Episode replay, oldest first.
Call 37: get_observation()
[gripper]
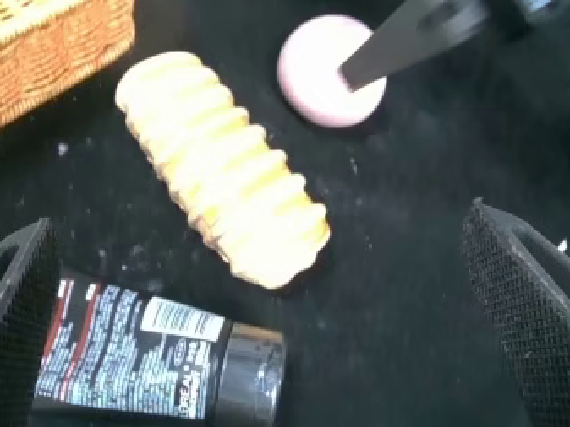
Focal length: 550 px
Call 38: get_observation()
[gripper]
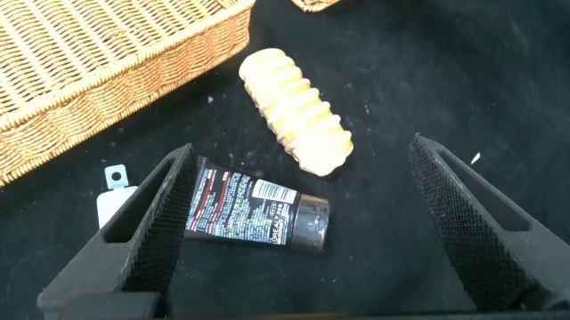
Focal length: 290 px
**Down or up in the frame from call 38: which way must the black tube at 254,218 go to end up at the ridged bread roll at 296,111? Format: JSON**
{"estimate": "up"}

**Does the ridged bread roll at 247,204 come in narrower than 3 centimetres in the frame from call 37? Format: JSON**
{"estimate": false}

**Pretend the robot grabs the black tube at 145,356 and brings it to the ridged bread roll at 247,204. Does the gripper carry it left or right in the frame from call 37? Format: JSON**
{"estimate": "right"}

